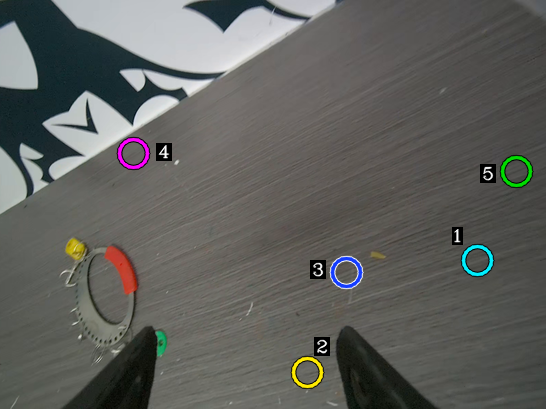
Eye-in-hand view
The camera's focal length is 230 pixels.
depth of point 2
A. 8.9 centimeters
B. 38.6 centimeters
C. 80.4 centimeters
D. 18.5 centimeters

D. 18.5 centimeters

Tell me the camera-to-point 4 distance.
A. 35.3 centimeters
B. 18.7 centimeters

A. 35.3 centimeters

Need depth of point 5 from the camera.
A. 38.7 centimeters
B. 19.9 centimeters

B. 19.9 centimeters

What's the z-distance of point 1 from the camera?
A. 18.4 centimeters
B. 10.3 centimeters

A. 18.4 centimeters

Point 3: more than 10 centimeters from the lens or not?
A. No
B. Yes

B. Yes

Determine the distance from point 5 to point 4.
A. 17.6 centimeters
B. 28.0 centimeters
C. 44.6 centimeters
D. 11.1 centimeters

C. 44.6 centimeters

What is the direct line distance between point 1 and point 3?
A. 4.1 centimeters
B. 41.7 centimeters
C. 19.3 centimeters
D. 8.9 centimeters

D. 8.9 centimeters

